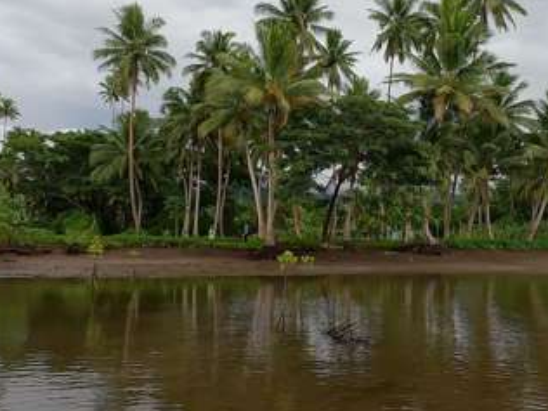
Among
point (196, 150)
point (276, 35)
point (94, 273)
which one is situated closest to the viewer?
point (94, 273)

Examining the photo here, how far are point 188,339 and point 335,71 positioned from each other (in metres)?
31.1

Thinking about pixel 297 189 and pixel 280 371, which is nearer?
pixel 280 371

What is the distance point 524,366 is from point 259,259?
2409 centimetres

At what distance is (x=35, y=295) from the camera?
73.5 feet

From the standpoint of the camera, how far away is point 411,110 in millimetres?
39034

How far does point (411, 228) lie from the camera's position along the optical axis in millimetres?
42990

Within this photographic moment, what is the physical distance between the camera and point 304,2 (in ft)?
132

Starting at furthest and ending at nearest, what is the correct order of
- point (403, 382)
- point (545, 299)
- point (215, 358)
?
point (545, 299) → point (215, 358) → point (403, 382)

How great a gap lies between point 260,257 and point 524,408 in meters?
26.5

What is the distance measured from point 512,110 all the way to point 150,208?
1078 inches

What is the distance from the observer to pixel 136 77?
4346cm

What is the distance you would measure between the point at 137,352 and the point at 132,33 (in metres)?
32.9

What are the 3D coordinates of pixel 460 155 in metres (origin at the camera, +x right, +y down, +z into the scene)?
(10.40, -2.81, 37.96)

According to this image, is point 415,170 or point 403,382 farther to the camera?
point 415,170

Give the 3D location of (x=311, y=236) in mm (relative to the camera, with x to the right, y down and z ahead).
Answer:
(2421, 1992, 44337)

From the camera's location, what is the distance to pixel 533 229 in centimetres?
4089

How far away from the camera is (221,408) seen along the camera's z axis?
8.90 metres

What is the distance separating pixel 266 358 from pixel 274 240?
24.8m

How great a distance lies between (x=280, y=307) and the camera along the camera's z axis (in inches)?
749

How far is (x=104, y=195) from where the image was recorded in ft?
172

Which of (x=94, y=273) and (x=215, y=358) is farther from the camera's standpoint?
(x=94, y=273)

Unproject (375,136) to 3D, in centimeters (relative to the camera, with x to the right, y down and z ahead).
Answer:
(512, -349, 3464)
